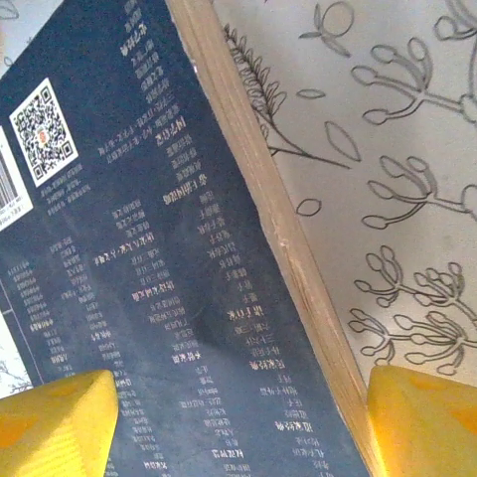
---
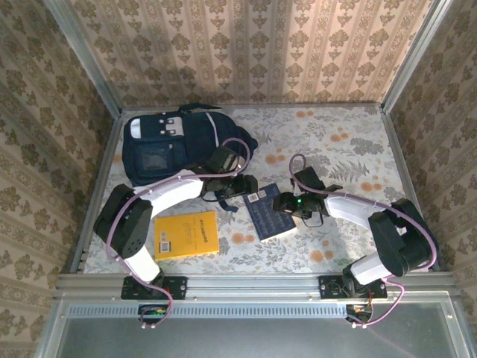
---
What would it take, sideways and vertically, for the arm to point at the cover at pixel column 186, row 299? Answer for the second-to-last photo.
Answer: left 0.015 m; up 0.013 m
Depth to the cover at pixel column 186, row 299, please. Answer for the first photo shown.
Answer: 0.104 m
